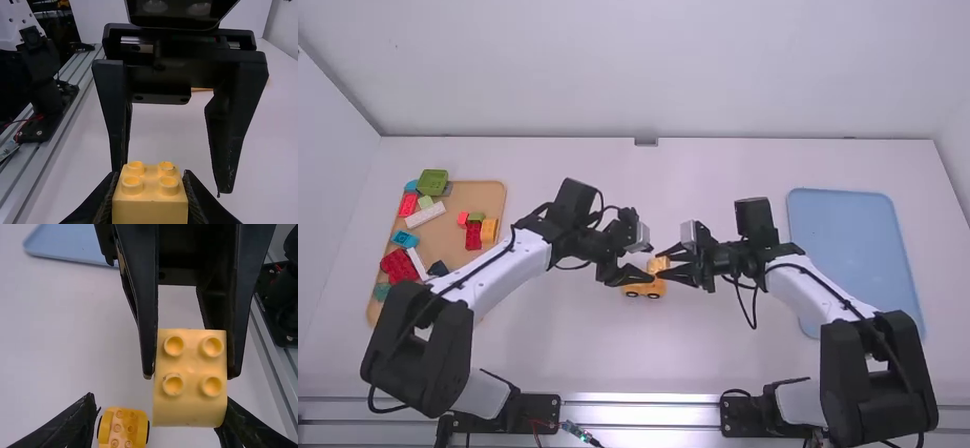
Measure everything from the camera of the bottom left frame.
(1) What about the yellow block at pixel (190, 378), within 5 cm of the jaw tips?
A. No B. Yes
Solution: B
